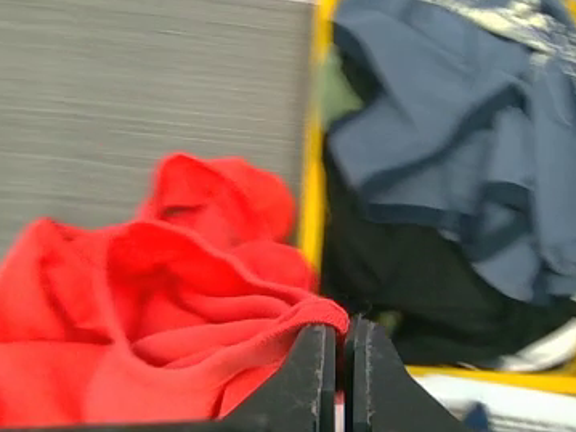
<question>dist point (450, 21) to point (16, 130), in m? Just the number.</question>
<answer>0.360</answer>
<question>what is distance of point (16, 130) to the camera
Answer in m. Just the number.</question>
<answer>0.548</answer>
<question>More than 0.4 m between the camera and point (219, 55)?</question>
<answer>yes</answer>
<question>Which of point (527, 302) or point (141, 156) is the shorter distance from the camera?</question>
<answer>point (527, 302)</answer>
<question>What is the Euclidean distance between point (40, 257) and point (527, 302), in m? Just the number.</question>
<answer>0.355</answer>
<question>Point (141, 156) from point (499, 79), distance, in m? Just the number.</question>
<answer>0.296</answer>
<question>Estimate the camera's range to point (40, 257). Answer in m. Just the number.</question>
<answer>0.483</answer>
